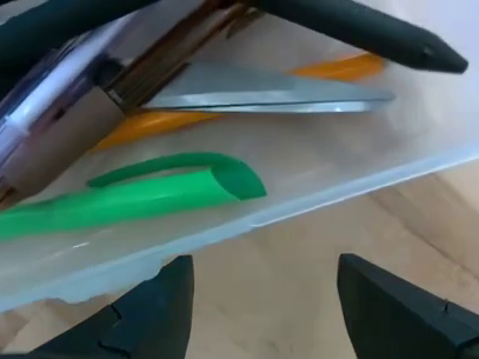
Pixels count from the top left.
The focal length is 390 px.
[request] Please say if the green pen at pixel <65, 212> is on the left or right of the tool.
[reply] left
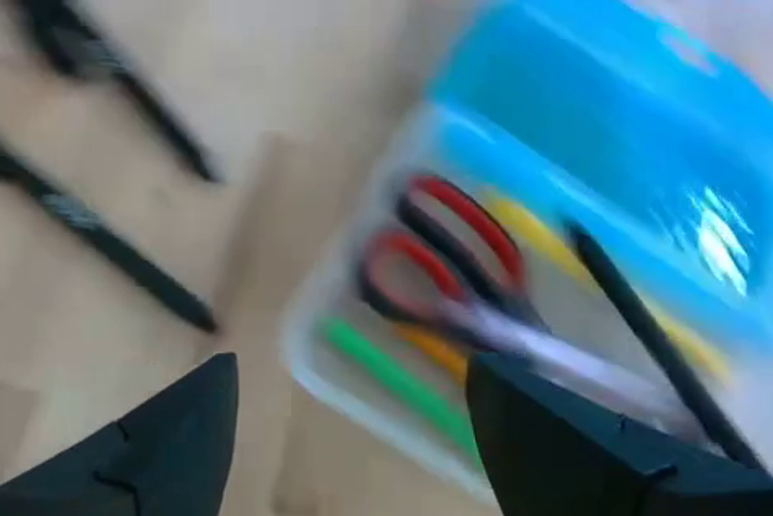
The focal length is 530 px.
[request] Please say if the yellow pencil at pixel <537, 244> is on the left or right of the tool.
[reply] right
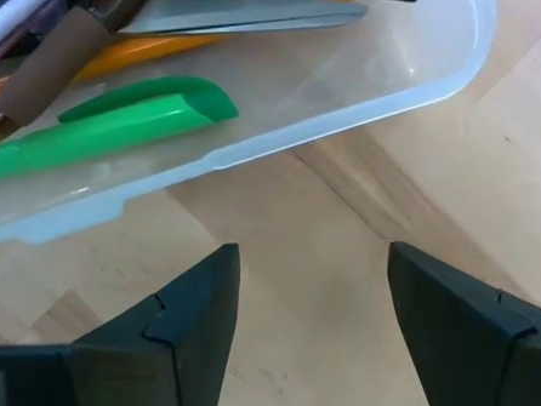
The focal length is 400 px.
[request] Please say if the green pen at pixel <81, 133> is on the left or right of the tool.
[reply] left
